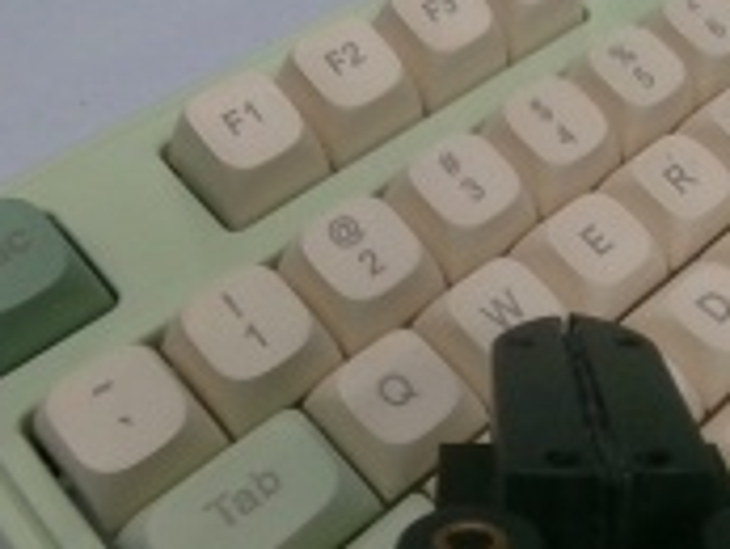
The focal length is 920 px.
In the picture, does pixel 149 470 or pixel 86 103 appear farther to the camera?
pixel 86 103

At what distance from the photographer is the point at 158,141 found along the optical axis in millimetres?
145

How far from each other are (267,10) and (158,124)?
0.071m

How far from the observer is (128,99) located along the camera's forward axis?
0.194 meters

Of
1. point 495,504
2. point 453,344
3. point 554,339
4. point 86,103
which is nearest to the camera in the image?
point 495,504

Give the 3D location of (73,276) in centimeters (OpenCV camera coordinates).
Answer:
(-3.8, 0.0, 12.4)

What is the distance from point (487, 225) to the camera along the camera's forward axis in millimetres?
131

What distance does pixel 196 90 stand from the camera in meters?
0.150

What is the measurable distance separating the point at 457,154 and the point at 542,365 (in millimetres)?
51

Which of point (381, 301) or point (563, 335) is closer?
point (563, 335)

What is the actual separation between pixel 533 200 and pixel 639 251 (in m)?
0.018

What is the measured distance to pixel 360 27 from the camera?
0.476 ft

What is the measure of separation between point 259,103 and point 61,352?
4.5cm

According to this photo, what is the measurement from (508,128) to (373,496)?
5.9 centimetres

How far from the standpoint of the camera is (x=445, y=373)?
0.118 metres

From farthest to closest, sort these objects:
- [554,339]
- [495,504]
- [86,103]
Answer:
[86,103] > [554,339] > [495,504]

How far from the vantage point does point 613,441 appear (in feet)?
0.256

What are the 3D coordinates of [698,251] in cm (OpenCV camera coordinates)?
(5.1, -0.4, 13.5)

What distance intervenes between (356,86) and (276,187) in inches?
0.79

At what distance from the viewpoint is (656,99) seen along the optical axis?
5.64 inches

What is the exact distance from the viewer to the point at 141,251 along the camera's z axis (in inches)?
5.29

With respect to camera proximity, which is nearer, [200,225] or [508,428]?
[508,428]

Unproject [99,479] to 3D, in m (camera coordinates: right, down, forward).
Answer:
(-0.031, 0.024, 0.110)
